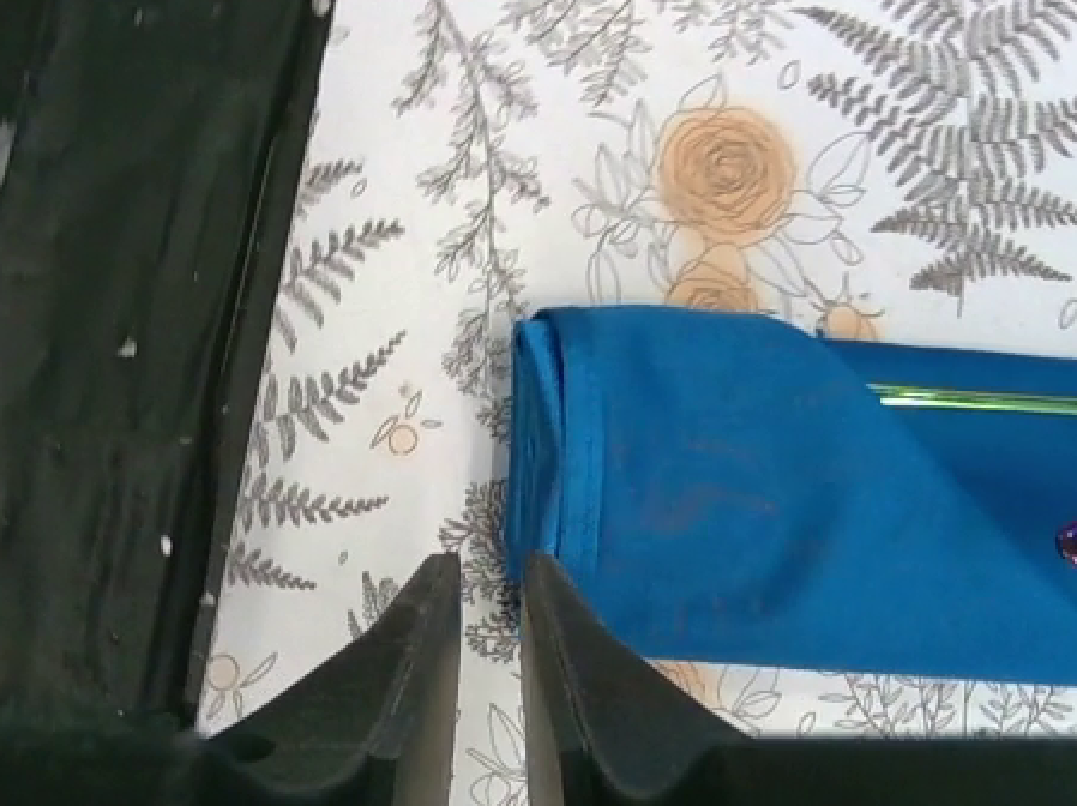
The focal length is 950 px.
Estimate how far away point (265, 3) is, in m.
0.252
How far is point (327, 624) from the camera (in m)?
0.236
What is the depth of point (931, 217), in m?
0.267
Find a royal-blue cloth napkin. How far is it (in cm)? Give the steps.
Location: (744, 514)
Opposite edges: (877, 671), (901, 348)
Span in pixels = sqrt((901 - 877)**2 + (671 - 348)**2) = 324 px
Real span ~ 8.4 cm
Depth = focal length * real span / span in pixels = 950 * 8.4 / 324 = 24.6 cm
